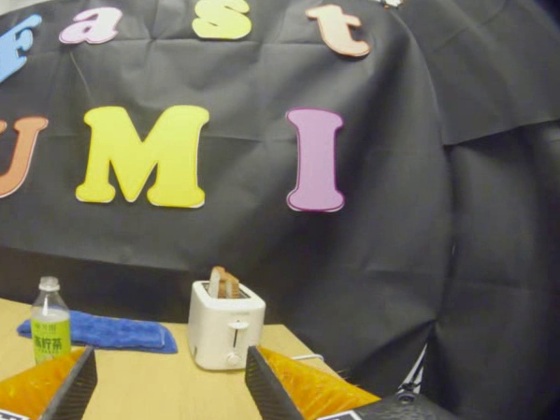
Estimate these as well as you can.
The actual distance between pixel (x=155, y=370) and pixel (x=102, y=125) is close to 28.5 in.
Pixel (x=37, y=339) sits 10.9 in from the camera.
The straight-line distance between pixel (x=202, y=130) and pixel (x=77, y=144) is 14.4 in.
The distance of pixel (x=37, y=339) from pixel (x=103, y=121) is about 26.9 in.
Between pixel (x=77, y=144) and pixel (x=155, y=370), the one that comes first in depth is pixel (x=155, y=370).
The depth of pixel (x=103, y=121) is 27.7 in.
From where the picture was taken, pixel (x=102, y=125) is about 27.6 in away.
